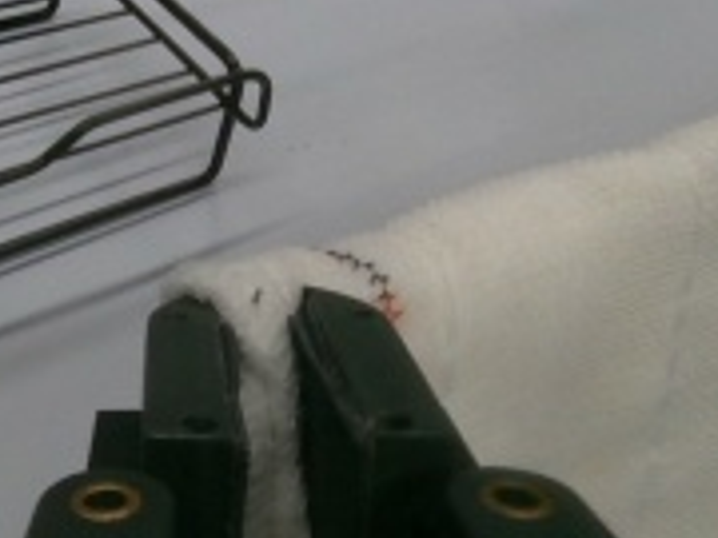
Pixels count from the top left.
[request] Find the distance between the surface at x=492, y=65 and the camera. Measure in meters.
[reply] 0.381 m
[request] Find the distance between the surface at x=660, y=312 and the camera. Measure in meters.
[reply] 0.142 m
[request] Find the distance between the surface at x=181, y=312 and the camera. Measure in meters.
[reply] 0.092 m
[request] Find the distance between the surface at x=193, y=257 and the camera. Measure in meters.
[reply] 0.258 m
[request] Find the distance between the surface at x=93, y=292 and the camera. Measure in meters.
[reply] 0.237 m
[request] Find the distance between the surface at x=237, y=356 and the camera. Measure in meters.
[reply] 0.091 m
